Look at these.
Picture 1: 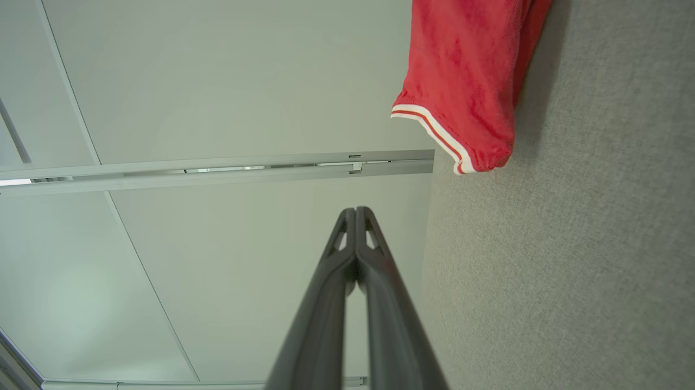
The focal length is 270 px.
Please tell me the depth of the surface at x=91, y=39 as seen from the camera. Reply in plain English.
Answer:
About 0.415 m.
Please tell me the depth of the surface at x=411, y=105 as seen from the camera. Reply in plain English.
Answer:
0.225 m or so.
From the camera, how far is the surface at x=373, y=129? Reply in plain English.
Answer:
Close to 0.500 m.
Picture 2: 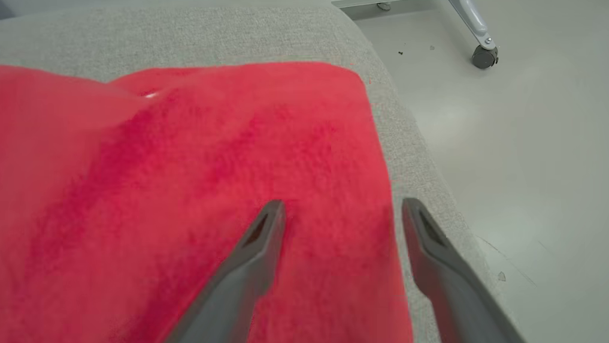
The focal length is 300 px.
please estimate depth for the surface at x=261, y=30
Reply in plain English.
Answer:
Depth: 0.234 m.
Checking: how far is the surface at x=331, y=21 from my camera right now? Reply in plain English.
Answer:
Estimated at 0.257 m.
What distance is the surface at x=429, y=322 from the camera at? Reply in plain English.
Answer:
Approximately 0.154 m.
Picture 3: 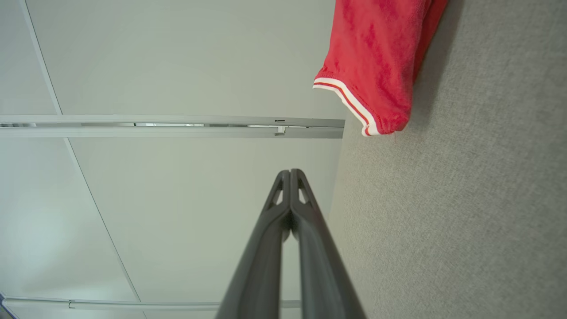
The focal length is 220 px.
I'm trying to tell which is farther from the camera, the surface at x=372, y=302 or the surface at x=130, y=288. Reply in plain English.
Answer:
That would be the surface at x=130, y=288.
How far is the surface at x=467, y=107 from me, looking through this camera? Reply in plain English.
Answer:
It's about 0.126 m away.
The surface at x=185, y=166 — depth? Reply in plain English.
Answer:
0.541 m or so.
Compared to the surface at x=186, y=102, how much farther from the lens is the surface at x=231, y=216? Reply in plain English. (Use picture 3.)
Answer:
0.150 m, approximately.
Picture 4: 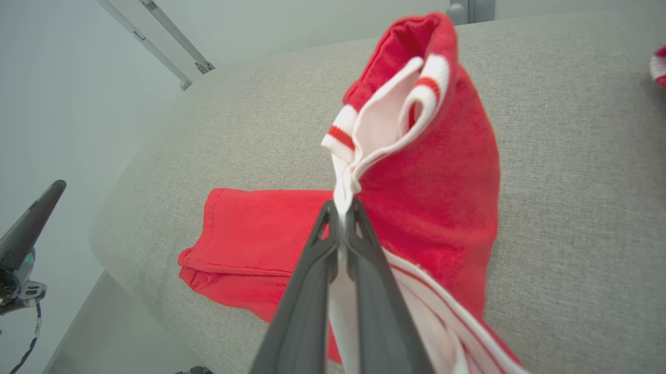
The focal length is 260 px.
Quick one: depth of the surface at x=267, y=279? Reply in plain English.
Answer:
It's roughly 0.231 m from the lens.
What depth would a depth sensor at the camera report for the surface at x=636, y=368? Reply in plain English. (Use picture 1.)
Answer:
Somewhere near 0.107 m.
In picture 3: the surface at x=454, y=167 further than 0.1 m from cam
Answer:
yes
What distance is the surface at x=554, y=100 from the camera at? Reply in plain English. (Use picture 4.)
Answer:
I'd estimate 0.208 m.
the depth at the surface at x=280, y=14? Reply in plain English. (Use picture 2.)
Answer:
Close to 0.249 m.
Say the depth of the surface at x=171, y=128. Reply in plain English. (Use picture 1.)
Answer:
0.478 m, roughly.
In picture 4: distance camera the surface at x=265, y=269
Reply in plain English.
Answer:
The depth is 0.233 m.
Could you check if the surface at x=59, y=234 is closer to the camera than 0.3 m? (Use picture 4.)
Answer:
no
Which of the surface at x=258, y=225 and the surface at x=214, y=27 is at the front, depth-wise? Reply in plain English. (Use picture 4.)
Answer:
The surface at x=258, y=225, by the look of it.
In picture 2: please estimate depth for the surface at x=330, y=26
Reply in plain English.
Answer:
0.253 m or so.
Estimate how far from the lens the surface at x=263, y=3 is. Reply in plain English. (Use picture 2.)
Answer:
0.252 m from the camera.
